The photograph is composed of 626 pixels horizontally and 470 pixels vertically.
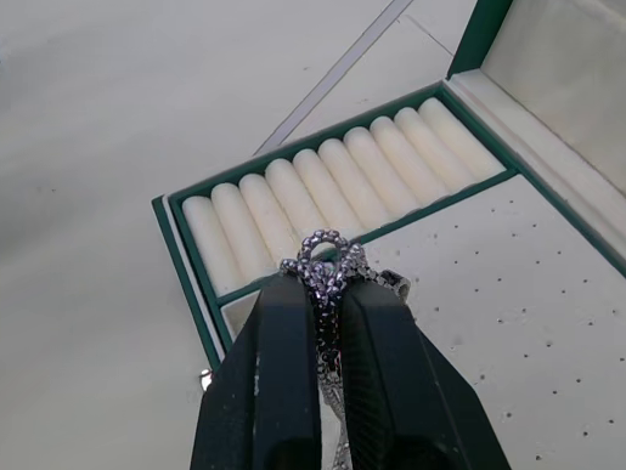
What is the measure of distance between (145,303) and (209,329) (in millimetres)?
87

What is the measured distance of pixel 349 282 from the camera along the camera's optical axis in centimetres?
9.4

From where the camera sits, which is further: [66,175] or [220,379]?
[66,175]

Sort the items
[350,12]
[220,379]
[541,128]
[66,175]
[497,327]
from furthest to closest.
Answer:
[350,12]
[66,175]
[541,128]
[497,327]
[220,379]

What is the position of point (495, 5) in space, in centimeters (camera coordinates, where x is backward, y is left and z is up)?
(-22.8, -8.5, 10.8)

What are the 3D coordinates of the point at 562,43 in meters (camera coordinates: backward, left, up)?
(-0.222, -0.113, 0.087)

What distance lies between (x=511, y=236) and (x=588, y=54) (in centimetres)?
9.6

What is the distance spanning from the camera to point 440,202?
19.9cm

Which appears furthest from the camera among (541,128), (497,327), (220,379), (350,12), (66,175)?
(350,12)

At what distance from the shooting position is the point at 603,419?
0.15 metres

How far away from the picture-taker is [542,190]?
197 mm

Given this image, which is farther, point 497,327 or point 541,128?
point 541,128

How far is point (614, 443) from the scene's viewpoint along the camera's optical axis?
145mm

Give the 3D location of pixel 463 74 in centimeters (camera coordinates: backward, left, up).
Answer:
(-24.4, -7.5, 8.0)

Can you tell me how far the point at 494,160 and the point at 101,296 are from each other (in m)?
0.21

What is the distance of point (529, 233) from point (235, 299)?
0.12 m

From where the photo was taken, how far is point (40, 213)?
0.30m

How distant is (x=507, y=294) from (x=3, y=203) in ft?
1.03

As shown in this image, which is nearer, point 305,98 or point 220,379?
point 220,379

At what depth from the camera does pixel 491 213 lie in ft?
0.63

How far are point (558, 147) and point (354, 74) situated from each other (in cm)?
16.9

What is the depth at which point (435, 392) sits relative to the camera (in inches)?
2.56

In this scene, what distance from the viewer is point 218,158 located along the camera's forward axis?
30.9 centimetres
